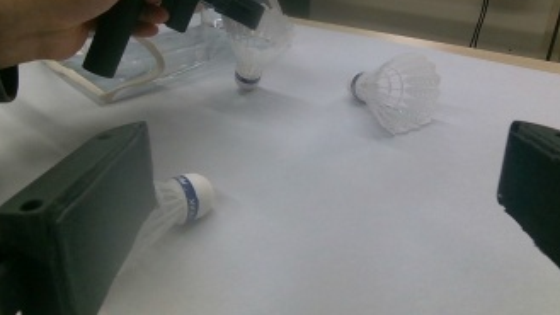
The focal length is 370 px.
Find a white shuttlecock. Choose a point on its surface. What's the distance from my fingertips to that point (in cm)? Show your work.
Where the fingertips would meet: at (321, 138), depth ≈ 11.2 cm
White shuttlecock: at (402, 94), depth ≈ 30.5 cm
Forward = object depth - fingertip depth = 30.5 - 11.2 = 19.3 cm
Right of the fingertips ≈ 8.3 cm
Down from the fingertips ≈ -2.2 cm
Distance = √(forward² + right² + down²) = √(19.3² + 8.3² + (-2.2)²) = 21.1 cm
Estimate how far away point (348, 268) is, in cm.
17.8
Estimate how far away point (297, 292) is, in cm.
16.8
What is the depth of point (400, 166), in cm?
24.8
